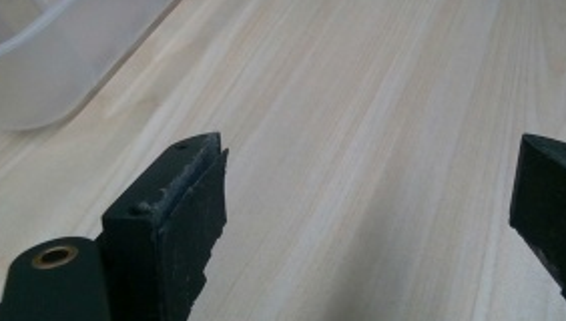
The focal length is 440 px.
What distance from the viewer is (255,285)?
6.14 inches

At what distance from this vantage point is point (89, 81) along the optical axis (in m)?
0.190

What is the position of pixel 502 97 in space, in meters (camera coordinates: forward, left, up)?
(0.194, -0.103, 0.030)

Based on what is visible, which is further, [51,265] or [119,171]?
[119,171]

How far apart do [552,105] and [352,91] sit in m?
0.095

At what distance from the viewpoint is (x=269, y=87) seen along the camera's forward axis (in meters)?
0.201

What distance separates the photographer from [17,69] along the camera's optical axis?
15.4cm

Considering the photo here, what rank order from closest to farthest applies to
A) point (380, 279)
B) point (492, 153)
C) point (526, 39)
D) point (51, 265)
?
1. point (51, 265)
2. point (380, 279)
3. point (492, 153)
4. point (526, 39)

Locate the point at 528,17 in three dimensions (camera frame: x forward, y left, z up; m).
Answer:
(0.221, -0.135, 0.079)

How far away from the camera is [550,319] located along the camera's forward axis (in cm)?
14.4

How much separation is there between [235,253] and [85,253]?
0.308 feet

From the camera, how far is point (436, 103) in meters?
0.193

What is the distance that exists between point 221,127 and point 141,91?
0.043m

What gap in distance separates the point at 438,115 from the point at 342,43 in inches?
2.41

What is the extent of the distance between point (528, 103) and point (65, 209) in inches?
7.94

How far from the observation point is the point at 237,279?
0.516 feet

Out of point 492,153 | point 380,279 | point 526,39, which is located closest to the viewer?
point 380,279

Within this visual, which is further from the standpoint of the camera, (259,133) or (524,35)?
(524,35)

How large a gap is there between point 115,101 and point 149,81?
17mm

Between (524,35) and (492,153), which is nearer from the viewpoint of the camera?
(492,153)

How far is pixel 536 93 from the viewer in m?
0.194

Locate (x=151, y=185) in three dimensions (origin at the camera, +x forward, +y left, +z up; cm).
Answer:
(7.8, 2.2, -0.4)

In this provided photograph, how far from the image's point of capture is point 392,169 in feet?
0.581
